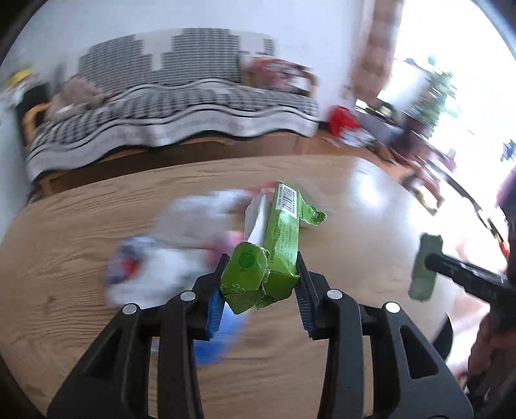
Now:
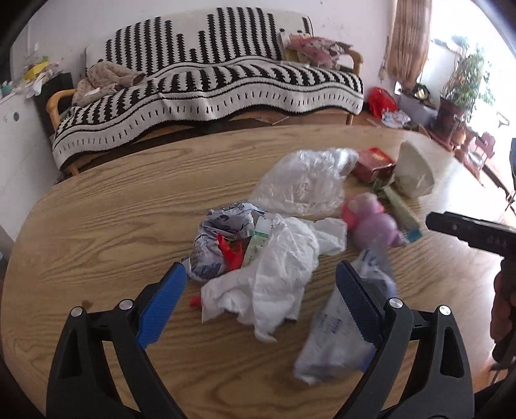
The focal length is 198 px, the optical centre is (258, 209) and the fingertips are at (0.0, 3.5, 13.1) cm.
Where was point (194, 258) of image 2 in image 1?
[109, 271]
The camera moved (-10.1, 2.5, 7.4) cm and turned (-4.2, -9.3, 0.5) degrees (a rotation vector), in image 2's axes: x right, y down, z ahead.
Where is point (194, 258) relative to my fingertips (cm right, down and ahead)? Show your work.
Same point in image 1: (109, 271)
Lens distortion: too large to triangulate
Estimated depth ~ 15.1 cm
Right of the camera ~ -5.2 cm
Down from the camera ~ 3.9 cm
From the fingertips = (right, down, depth) - fingertips = (-5.2, 3.9, 15.1) - (0.0, 3.5, 13.1) = (-5.2, 0.4, 2.0) cm
Between the fingers? no
